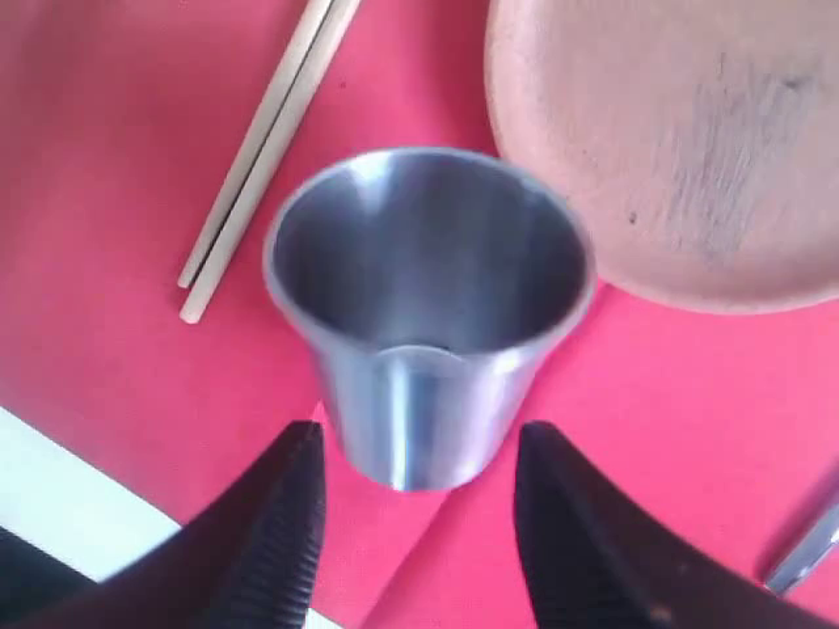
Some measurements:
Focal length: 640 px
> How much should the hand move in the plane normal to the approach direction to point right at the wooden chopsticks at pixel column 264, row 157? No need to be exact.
left: 0.05 metres / up: 0.04 metres
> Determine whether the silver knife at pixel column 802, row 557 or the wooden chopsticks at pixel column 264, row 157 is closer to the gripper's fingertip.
the wooden chopsticks
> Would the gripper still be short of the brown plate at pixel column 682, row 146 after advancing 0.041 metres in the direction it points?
yes
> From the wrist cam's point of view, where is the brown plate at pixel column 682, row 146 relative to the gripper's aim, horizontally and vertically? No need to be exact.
right: 0.08 metres / up: 0.05 metres
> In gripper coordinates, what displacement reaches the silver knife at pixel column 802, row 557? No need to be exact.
right: 0.13 metres / down: 0.09 metres / forward: 0.08 metres
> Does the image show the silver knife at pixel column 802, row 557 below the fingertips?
yes
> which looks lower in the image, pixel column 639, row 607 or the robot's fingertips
pixel column 639, row 607
